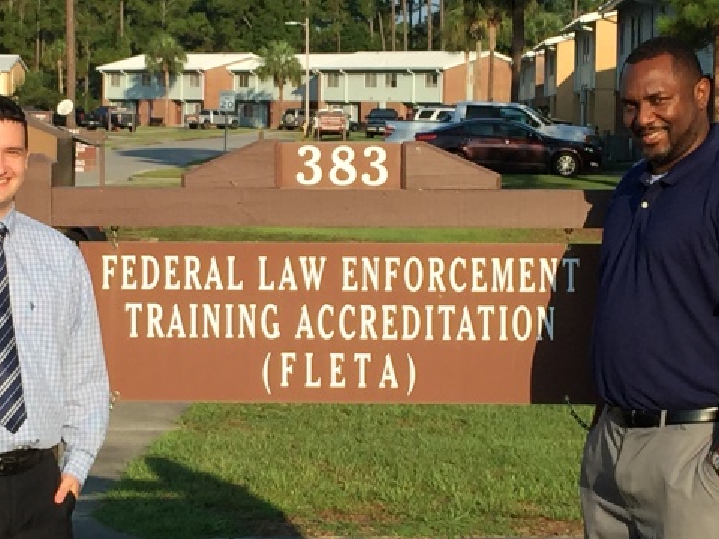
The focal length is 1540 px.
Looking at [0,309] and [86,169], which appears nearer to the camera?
[0,309]

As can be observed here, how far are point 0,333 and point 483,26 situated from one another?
6844 centimetres

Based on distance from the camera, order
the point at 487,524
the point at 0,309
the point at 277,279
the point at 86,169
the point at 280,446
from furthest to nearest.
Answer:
the point at 86,169, the point at 280,446, the point at 487,524, the point at 277,279, the point at 0,309

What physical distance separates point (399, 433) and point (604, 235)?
4987mm

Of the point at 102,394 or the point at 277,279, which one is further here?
the point at 277,279

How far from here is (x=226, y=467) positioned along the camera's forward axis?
796cm

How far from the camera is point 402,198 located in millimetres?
5240

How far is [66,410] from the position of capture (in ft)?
13.4

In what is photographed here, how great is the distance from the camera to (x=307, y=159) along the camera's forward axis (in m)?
5.33

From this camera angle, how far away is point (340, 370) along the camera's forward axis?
206 inches

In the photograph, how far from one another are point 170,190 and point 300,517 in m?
2.17

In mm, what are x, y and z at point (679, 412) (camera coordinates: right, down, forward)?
(814, 364, 3922)

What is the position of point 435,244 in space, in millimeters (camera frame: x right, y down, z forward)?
(260, -85, 5289)

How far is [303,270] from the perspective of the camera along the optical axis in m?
5.22

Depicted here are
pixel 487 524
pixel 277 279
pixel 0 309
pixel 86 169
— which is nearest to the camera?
pixel 0 309

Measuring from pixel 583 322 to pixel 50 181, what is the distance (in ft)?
6.26

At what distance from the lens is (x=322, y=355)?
17.2 ft

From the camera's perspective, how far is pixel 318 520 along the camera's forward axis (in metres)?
6.90

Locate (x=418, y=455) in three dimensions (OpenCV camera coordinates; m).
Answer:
(0.32, 1.01, 8.29)

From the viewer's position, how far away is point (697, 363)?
390 centimetres

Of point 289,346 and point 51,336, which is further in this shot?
point 289,346

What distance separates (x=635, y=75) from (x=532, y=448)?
15.4 ft

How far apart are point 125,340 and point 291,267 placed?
0.63 m
